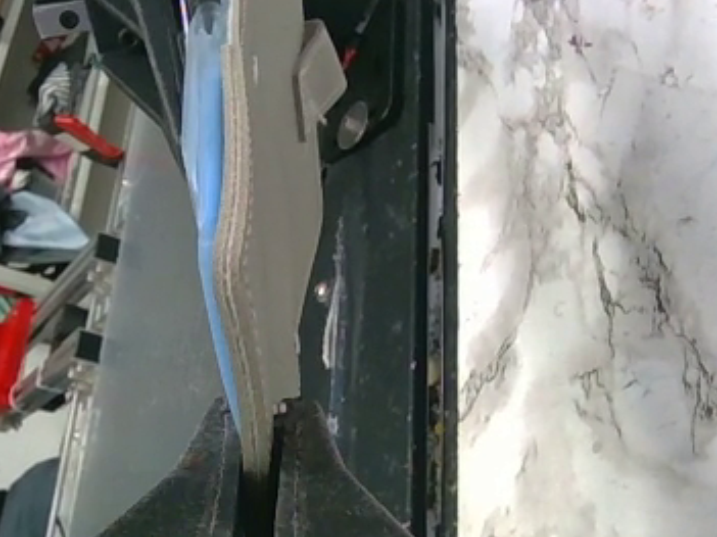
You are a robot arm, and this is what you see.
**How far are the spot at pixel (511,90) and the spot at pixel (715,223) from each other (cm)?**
The distance is about 13.7 centimetres.

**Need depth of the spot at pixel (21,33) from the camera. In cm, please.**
Approximately 238.5 centimetres.

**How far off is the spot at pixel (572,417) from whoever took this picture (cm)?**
I'd estimate 28.8 centimetres.

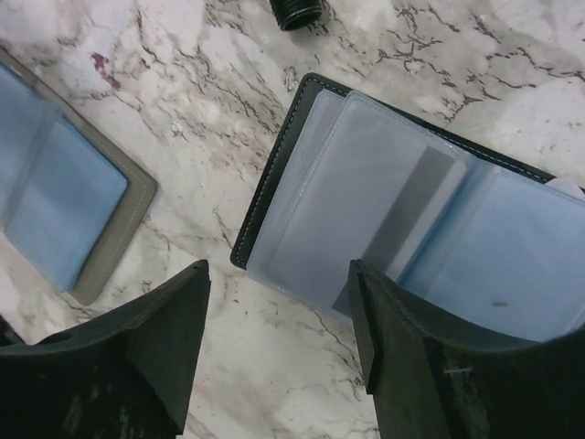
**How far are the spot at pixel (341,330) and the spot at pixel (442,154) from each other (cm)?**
The distance is about 10.3 centimetres.

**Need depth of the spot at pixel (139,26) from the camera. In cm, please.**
Approximately 18.8 centimetres.

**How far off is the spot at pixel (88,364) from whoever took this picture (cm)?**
I'd estimate 6.4 centimetres.

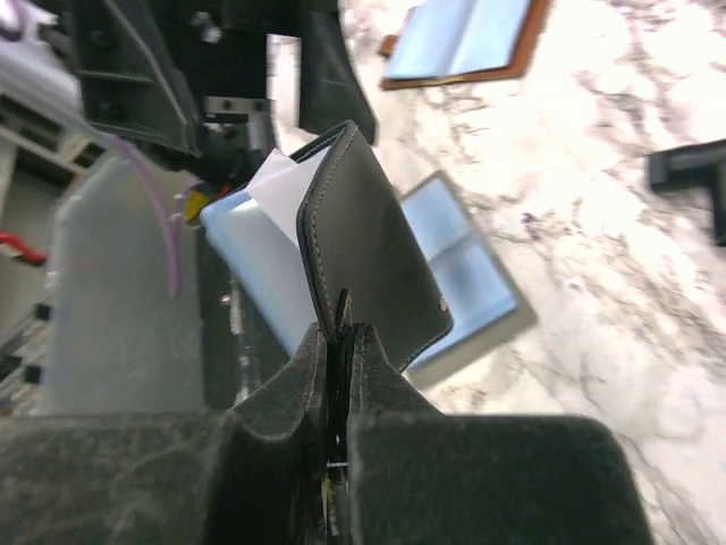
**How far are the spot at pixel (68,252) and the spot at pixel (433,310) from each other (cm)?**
The distance is about 85.4 centimetres.

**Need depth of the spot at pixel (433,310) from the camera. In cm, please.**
Approximately 20.1 centimetres.

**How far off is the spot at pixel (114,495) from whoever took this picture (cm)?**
I'd estimate 3.0 centimetres.

